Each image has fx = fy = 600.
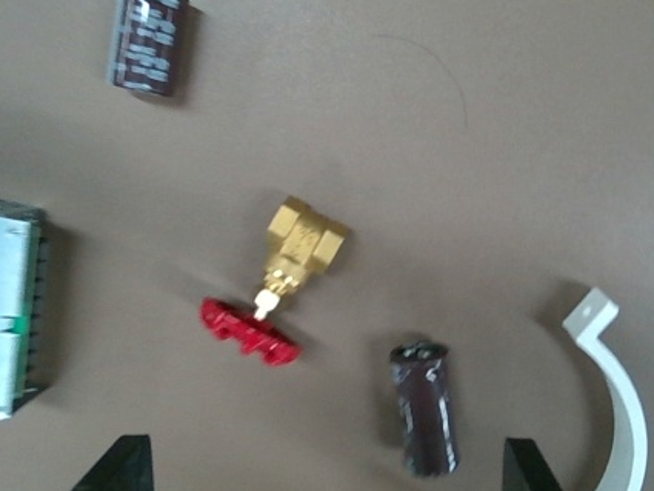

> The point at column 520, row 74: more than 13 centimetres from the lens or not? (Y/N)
Y
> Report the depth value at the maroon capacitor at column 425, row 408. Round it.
29 centimetres
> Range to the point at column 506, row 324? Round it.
30 centimetres
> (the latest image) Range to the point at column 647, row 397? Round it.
30 centimetres
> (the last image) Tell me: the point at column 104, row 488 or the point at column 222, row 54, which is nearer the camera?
the point at column 104, row 488
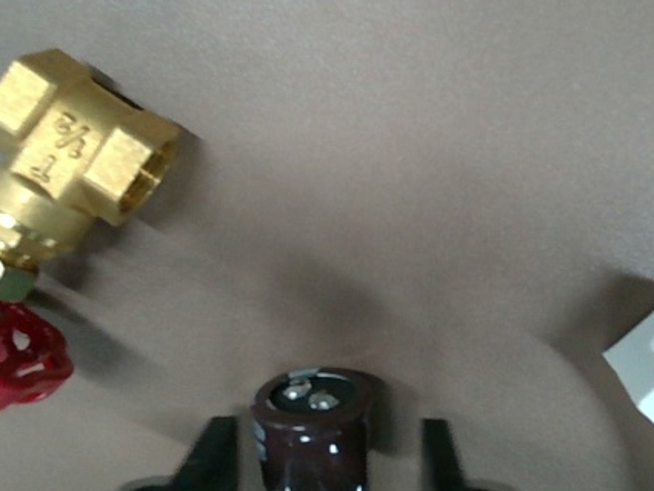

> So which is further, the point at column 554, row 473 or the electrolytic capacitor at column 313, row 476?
the point at column 554, row 473
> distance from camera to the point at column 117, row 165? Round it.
13 centimetres
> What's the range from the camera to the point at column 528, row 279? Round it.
15 centimetres
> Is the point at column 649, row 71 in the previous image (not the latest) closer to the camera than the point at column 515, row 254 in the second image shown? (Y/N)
N
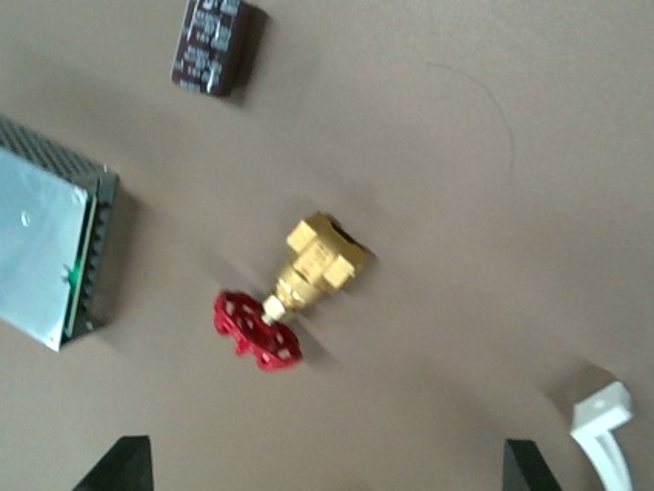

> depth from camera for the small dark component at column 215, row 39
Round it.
28 centimetres
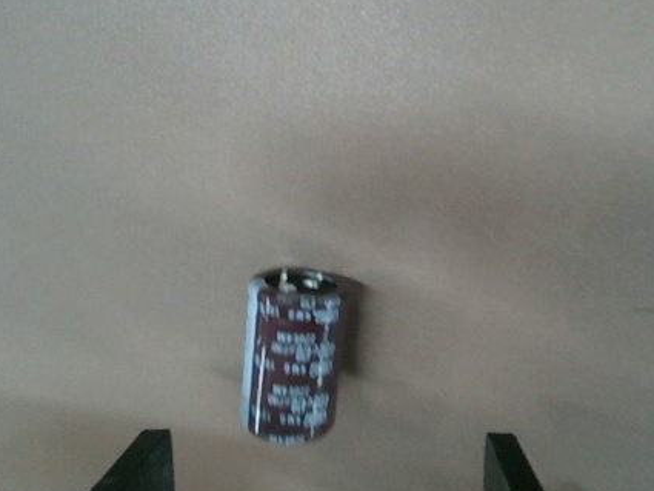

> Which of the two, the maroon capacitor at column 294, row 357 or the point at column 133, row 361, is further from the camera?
the point at column 133, row 361
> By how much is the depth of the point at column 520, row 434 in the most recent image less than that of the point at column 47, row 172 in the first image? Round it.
12 centimetres
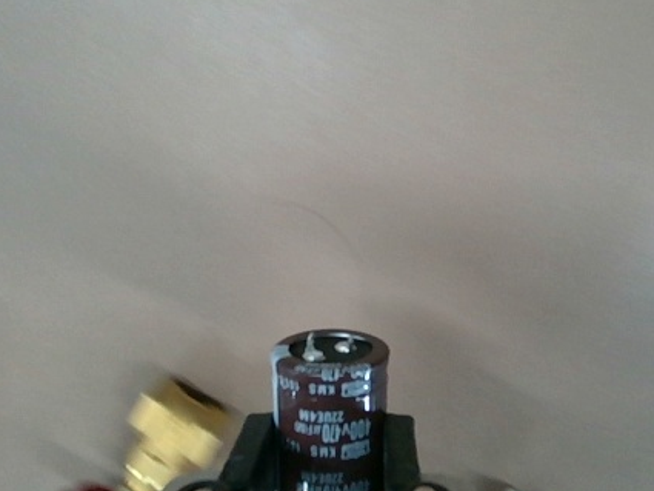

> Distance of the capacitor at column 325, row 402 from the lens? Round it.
14 centimetres
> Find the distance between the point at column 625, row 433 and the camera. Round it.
25 centimetres
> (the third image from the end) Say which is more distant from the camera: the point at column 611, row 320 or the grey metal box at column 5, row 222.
the grey metal box at column 5, row 222
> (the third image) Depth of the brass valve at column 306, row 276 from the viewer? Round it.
29 centimetres
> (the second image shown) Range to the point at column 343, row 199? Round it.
15 centimetres
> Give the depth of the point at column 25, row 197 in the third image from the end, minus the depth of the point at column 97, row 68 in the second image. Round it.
18 centimetres
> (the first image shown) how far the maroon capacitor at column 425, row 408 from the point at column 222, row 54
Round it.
20 centimetres
